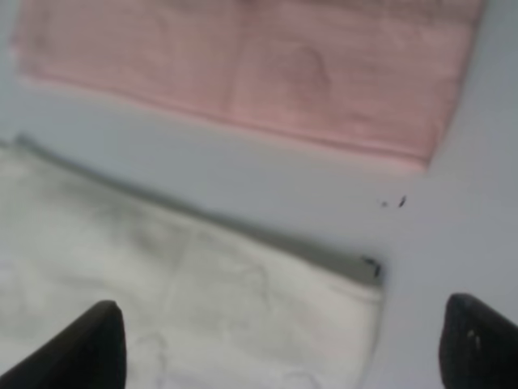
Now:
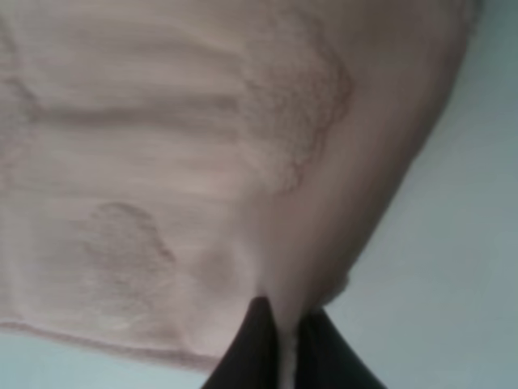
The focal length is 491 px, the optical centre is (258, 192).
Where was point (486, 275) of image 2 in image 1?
[487, 96]
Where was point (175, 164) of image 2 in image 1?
[326, 15]
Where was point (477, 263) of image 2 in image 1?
[482, 88]
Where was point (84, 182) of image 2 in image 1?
[273, 19]
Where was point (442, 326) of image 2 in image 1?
[460, 126]
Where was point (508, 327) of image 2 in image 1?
[497, 130]
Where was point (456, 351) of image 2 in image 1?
[466, 143]
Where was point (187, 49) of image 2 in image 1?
out of view
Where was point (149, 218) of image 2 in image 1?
[304, 45]
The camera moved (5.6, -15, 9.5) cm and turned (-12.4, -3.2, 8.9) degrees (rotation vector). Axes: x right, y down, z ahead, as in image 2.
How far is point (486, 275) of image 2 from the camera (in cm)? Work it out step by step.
Match in image 1: (487, 96)
Lens distortion: small
Corrected for the turn = (487, 96) rotated by (12.4, 3.2, -8.9) degrees = (513, -67)
Parallax in y = -67 - 275 = -342 px
Pixels from centre = -67 - 192 = -259 px
Depth = (focal length · move down - pixels from centre · move ahead) / parallax = (491 · (-15) - (-259) · 9.5) / (-342) = (-7365 - (-2460.5)) / (-342) = -4904.5 / (-342) = 14.3 cm
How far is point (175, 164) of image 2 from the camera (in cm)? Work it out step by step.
Match in image 1: (326, 15)
Lens distortion: small
Corrected for the turn = (326, 15) rotated by (12.4, 3.2, -8.9) degrees = (323, -132)
Parallax in y = -132 - 164 = -296 px
Pixels from centre = -132 - 192 = -324 px
Depth = (focal length · move down - pixels from centre · move ahead) / parallax = (491 · (-15) - (-324) · 9.5) / (-296) = (-7365 - (-3078)) / (-296) = -4287 / (-296) = 14.5 cm
